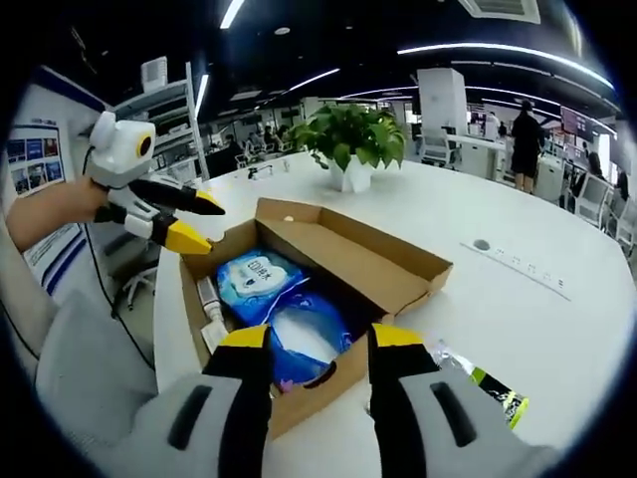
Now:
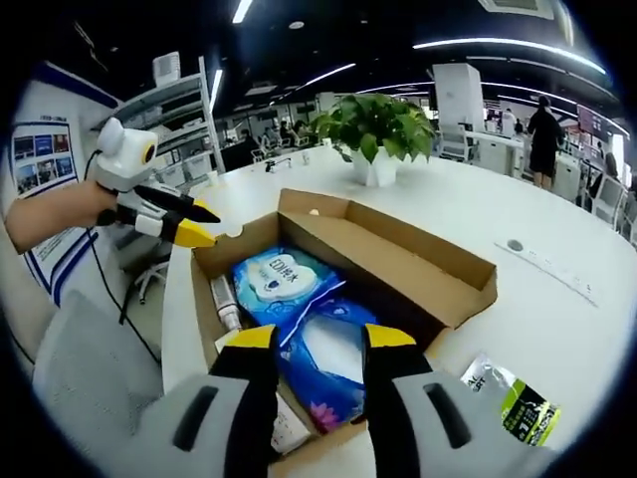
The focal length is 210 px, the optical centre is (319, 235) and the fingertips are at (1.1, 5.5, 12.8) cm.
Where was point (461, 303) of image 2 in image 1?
[409, 295]
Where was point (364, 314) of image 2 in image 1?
[325, 305]
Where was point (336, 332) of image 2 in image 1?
[302, 319]
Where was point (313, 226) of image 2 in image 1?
[285, 232]
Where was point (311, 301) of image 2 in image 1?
[280, 294]
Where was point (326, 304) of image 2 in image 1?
[295, 297]
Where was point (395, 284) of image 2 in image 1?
[350, 280]
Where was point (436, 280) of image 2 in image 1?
[391, 275]
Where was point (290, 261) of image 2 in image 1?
[265, 262]
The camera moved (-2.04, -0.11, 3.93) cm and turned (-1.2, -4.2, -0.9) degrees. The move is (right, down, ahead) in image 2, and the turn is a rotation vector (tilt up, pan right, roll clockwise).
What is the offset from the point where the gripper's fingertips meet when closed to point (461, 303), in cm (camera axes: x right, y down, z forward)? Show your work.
Match in image 1: (409, 295)
Lens distortion: too large to triangulate
Estimated depth ≈ 15.4 cm
Right of the camera ≈ 13.1 cm
Down from the camera ≈ 6.3 cm
Offset = (right, down, depth) − fingertips = (13.1, 6.3, 15.4) − (1.1, 5.5, 12.8) = (12.0, 0.8, 2.6) cm
Between the fingers? no
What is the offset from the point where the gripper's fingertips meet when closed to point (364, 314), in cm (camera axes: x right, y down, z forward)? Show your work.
Match in image 1: (325, 305)
Lens distortion: too large to triangulate
Estimated depth ≈ 17.8 cm
Right of the camera ≈ 4.1 cm
Down from the camera ≈ 7.1 cm
Offset = (right, down, depth) − fingertips = (4.1, 7.1, 17.8) − (1.1, 5.5, 12.8) = (3.0, 1.6, 5.0) cm
Between the fingers? no
